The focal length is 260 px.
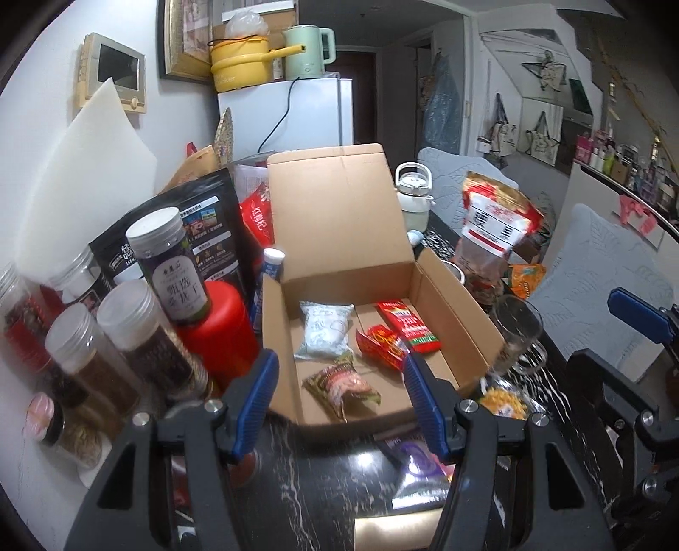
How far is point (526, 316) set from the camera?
12.23 inches

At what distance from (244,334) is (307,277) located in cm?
14.9

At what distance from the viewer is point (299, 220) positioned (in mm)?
422

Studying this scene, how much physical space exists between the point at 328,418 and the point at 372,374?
0.308 ft

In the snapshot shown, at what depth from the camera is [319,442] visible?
28.3 centimetres

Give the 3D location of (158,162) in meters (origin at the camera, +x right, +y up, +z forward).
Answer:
(-0.441, 0.305, 0.470)

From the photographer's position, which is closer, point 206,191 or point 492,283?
point 206,191

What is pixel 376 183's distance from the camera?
451 millimetres

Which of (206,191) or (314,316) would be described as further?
(314,316)

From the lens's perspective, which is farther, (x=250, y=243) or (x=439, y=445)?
(x=250, y=243)

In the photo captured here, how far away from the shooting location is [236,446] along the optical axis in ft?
0.203

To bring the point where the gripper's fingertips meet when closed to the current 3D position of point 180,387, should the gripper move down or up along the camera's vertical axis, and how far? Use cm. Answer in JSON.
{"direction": "down", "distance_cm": 6.6}

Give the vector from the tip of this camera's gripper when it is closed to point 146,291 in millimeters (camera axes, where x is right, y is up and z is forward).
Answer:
(-156, 31, 39)

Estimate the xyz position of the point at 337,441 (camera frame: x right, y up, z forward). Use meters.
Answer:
(-0.001, -0.200, 0.292)

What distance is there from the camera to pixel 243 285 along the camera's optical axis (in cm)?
39.6

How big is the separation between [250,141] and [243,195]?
47.4 centimetres

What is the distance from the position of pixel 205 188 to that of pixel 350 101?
2.665 feet

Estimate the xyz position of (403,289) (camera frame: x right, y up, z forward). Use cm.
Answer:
(12.2, -0.5, 47.5)

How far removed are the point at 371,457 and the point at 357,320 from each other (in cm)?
23.5

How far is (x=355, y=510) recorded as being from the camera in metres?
0.220

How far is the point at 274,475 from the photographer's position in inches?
10.02

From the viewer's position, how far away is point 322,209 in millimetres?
430

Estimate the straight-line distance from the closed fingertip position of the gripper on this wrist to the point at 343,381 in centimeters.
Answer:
19.5

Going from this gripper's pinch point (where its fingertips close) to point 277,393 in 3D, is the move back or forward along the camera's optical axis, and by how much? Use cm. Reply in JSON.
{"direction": "forward", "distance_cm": 10.8}

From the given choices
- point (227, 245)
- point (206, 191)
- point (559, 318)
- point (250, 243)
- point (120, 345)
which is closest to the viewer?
point (120, 345)

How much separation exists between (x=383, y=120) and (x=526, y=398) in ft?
12.262

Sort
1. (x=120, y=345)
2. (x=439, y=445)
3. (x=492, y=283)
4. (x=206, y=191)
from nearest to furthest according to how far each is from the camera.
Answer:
1. (x=439, y=445)
2. (x=120, y=345)
3. (x=206, y=191)
4. (x=492, y=283)
